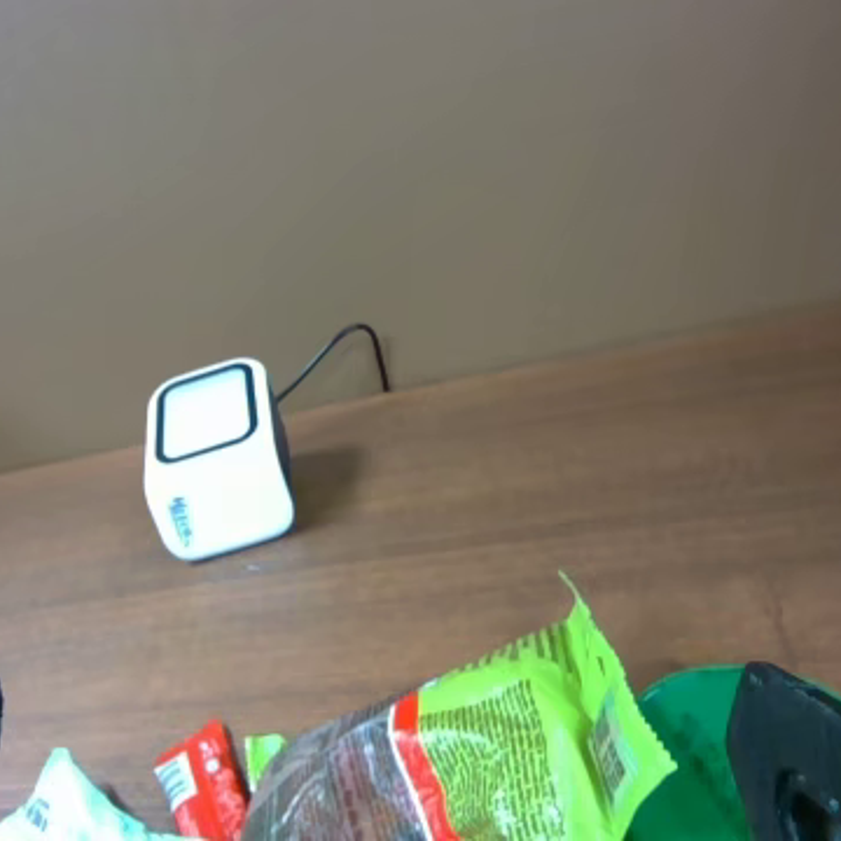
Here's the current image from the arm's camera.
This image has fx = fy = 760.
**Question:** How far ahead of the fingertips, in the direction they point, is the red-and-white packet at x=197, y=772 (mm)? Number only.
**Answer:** 164

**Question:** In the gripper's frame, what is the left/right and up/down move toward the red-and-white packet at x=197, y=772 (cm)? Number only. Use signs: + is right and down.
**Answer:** [-7.4, 20.7]

